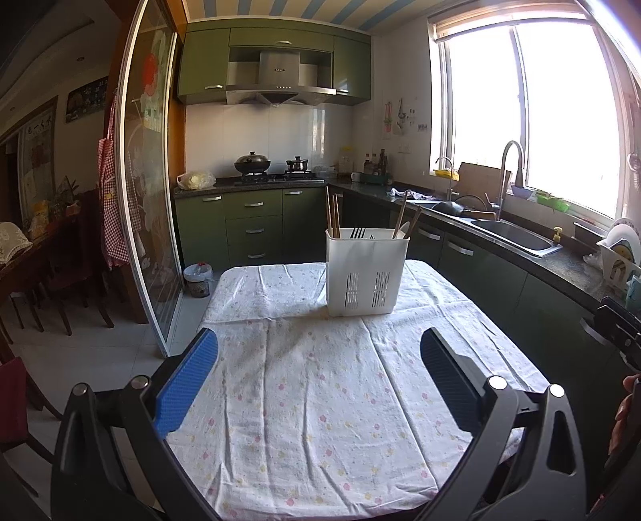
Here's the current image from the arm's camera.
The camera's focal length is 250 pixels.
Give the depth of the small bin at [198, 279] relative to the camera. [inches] 68.3 in
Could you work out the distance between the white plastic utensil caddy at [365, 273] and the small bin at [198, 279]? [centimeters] 164.9 cm
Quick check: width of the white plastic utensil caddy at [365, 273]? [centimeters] 14.0 cm
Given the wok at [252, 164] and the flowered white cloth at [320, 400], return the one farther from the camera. the wok
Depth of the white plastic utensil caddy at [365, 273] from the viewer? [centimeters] 42.9 cm
